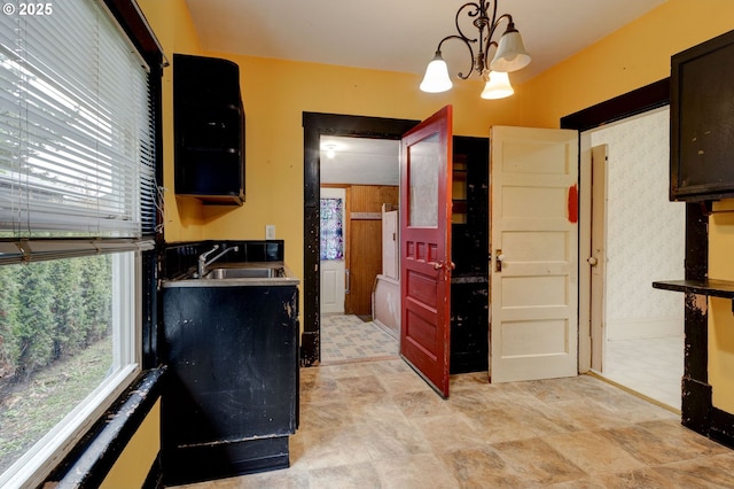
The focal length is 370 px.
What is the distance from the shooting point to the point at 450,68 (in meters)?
3.07

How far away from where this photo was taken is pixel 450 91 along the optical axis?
3238 mm

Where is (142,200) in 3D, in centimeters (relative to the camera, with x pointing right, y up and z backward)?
(-96, 19, -158)

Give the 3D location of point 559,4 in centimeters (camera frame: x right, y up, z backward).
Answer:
(116, 145, -223)

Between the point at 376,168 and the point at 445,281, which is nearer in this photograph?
the point at 445,281

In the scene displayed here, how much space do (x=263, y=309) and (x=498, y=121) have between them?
2750mm

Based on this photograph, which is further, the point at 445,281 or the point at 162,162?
the point at 445,281

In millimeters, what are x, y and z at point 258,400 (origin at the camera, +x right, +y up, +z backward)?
(-510, -732, -1743)

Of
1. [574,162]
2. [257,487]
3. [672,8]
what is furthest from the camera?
[574,162]

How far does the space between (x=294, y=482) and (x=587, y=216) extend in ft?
9.22

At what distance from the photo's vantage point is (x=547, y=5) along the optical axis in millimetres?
2242

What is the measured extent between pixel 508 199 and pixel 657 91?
3.54 feet

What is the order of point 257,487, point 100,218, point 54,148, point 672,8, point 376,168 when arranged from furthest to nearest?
point 376,168 → point 672,8 → point 257,487 → point 100,218 → point 54,148

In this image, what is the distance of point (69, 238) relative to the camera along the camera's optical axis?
103 centimetres

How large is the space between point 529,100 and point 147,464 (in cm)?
373

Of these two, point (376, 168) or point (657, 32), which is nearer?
point (657, 32)

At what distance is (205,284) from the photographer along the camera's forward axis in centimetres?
168

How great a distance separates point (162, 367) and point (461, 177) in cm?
259

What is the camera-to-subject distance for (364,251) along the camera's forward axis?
5953 mm

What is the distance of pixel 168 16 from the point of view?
188cm

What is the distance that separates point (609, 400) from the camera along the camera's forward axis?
2.52m

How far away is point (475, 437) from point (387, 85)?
269 centimetres

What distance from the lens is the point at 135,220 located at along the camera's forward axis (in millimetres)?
1507
